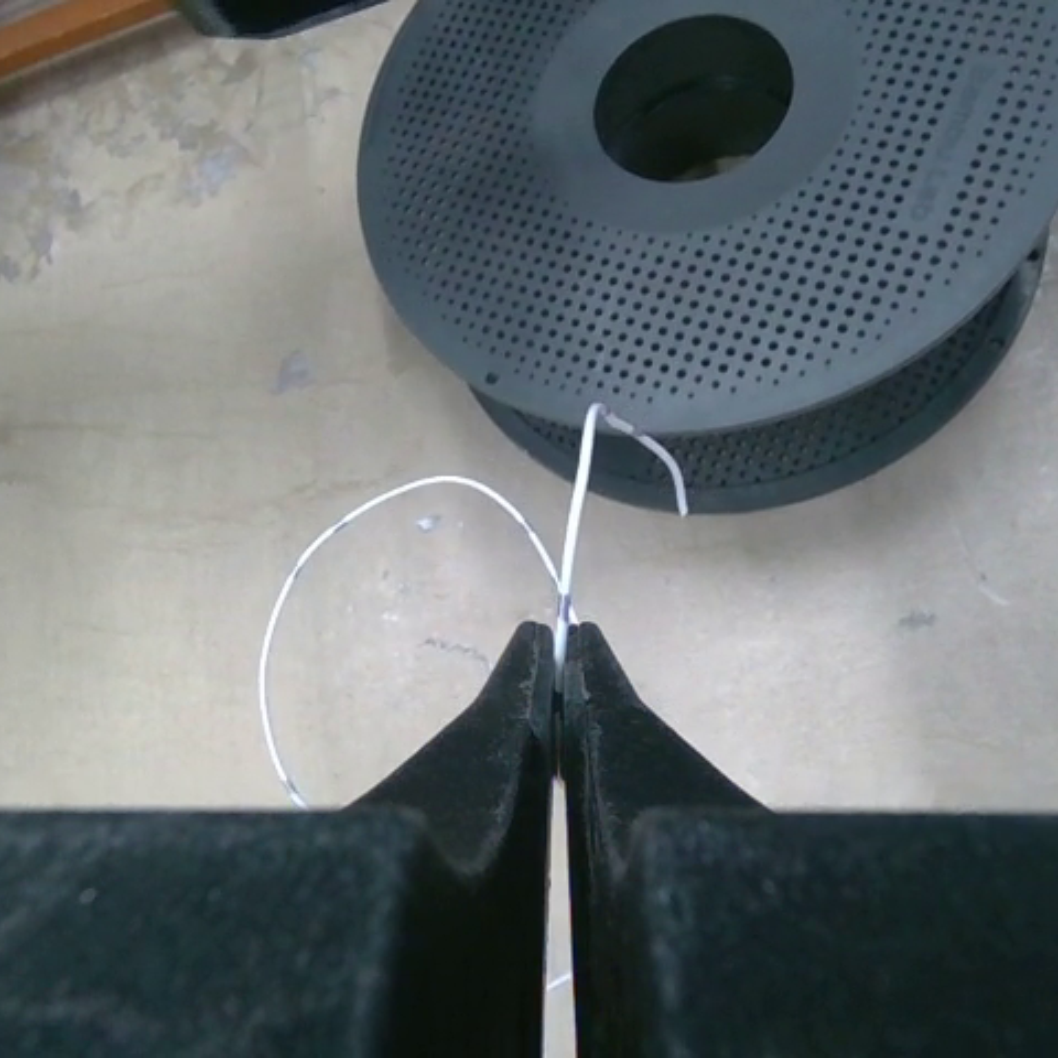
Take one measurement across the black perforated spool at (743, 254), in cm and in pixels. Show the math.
Actual span ≈ 17.2 cm
Edges: (371, 254), (1030, 254)
Apparent span = 1030 − 371 = 659 px
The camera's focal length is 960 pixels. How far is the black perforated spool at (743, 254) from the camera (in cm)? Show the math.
Distance = focal length × actual span / apparent span = 960 × 17.2 / 659 = 25.1 cm
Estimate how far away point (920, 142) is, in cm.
23.5
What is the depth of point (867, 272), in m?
0.230
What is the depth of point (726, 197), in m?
0.247
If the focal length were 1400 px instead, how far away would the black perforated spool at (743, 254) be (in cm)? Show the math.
Distance = focal length × actual span / apparent span = 1400 × 17.2 / 659 = 36.5 cm
